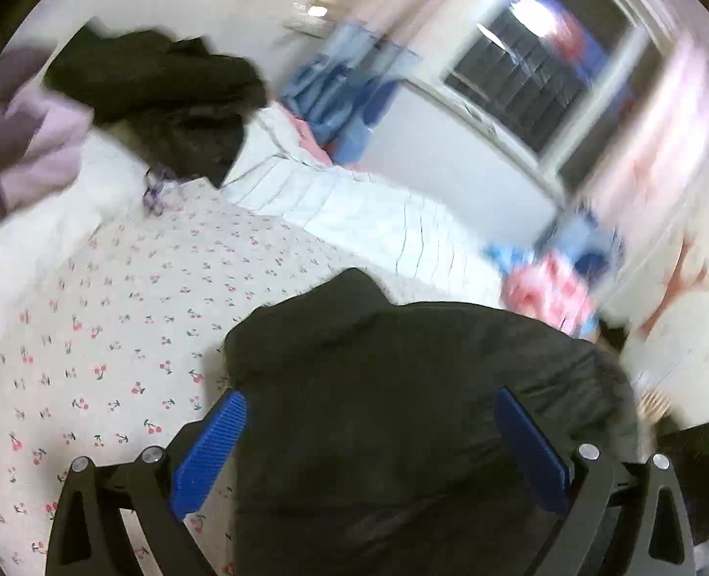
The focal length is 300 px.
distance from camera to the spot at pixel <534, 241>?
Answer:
1207 millimeters
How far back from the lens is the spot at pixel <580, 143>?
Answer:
985 millimeters
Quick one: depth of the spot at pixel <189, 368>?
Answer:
274 millimeters
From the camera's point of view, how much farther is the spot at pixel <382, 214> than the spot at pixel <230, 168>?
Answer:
230 millimeters
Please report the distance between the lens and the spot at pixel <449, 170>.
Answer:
1057 millimeters
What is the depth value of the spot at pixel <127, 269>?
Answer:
304 millimeters
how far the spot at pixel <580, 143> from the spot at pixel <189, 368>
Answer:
1608 millimeters
